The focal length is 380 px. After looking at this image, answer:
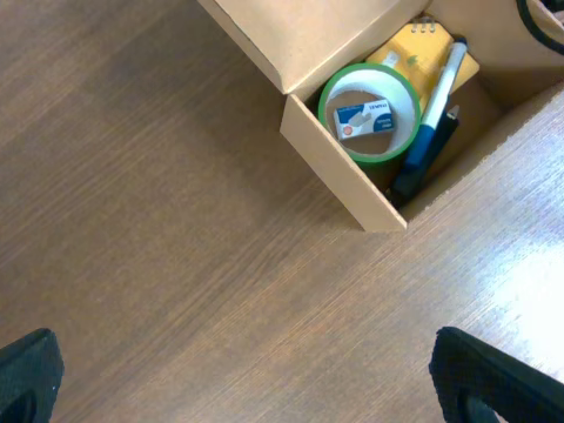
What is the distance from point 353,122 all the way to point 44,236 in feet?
1.08

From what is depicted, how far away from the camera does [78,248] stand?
36.9cm

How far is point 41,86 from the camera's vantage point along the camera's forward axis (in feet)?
1.24

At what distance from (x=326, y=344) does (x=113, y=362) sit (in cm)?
21.1

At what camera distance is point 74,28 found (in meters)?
0.39

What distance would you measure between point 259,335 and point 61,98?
1.041ft

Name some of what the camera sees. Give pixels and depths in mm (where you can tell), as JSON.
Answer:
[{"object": "box", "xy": [338, 176]}, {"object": "tape roll", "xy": [370, 112], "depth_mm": 376}]

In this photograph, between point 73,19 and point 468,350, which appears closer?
point 468,350

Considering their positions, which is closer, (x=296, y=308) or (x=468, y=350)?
(x=468, y=350)

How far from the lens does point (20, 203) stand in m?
0.37

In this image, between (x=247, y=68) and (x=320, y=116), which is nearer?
(x=320, y=116)

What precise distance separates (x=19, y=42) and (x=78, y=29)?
6.5 cm

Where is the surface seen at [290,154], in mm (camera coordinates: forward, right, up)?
(387, 8, 57)

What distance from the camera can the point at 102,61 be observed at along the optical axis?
1.261ft

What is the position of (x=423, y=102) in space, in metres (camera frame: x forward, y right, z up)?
(0.383, 0.137, 0.106)

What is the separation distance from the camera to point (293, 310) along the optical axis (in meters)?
0.38

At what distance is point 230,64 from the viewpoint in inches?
15.39

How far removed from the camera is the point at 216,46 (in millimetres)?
391
